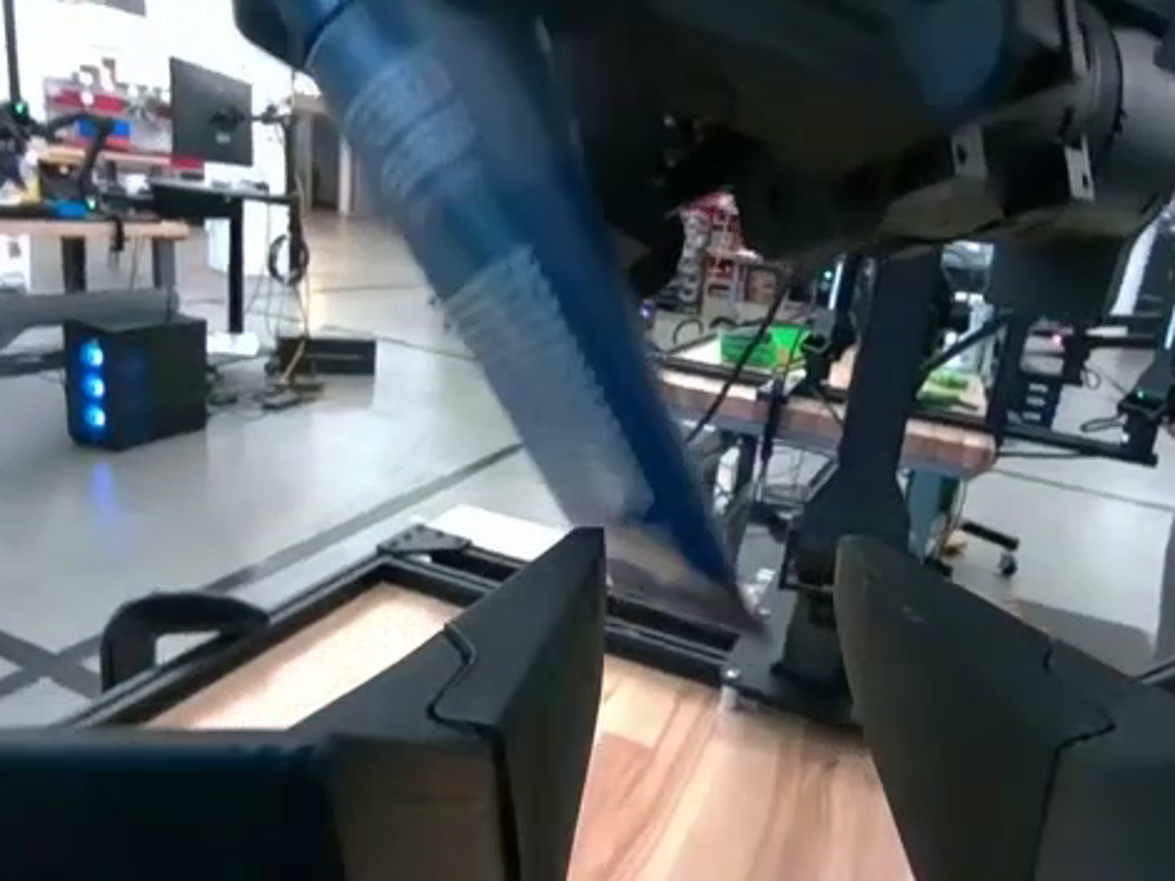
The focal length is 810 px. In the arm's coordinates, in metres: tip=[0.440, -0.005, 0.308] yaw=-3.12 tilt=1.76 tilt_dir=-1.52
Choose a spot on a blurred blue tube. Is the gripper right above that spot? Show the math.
Blurred blue tube: pixel (510, 283)
Spot straight below the gripper: (723, 581)
Offset right in the image ≈ -0.032 m
Offset up in the image ≈ -0.013 m (measured parallel to the ground, though from here the point appears above the landing spot)
Image right, in the arm's axes = (cos(yaw), sin(yaw)) = (cos(-3.12), sin(-3.12)) = (-1.000, -0.022)
Image up, in the arm's axes = (-sin(yaw), cos(yaw)) = (0.022, -1.000)
Move = offset right × image right + offset up × image up = -0.032 × (-1.000, -0.022) + (-0.013) × (0.022, -1.000) = (0.032, 0.014) m
New position = tip + move = (0.440, -0.005) + (0.032, 0.014) = (0.472, 0.009) m
Length of the move = √(0.032² + 0.014²) = 0.035 m
Lined up (within 0.02 m)? 0.035 ≥ 0.02, so no
